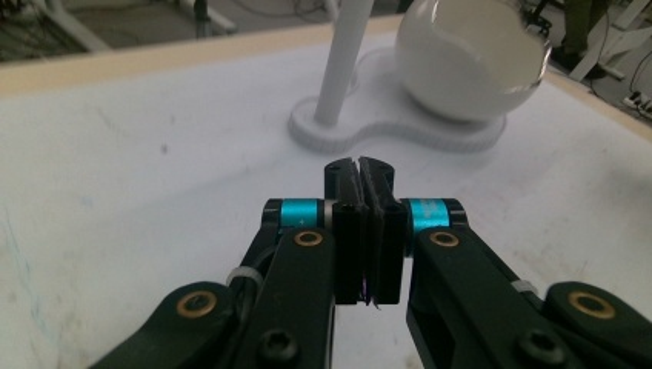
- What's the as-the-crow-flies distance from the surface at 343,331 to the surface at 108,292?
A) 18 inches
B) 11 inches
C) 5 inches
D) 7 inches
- C
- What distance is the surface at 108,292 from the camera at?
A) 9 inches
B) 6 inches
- B
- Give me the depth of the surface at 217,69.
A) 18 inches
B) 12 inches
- B
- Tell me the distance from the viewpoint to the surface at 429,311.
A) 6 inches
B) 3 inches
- B
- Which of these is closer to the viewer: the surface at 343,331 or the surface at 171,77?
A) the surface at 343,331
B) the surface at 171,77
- A
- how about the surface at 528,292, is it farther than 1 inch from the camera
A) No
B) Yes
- B
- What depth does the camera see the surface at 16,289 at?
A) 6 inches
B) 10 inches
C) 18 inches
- A
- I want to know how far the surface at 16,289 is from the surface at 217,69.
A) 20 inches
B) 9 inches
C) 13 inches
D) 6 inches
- B
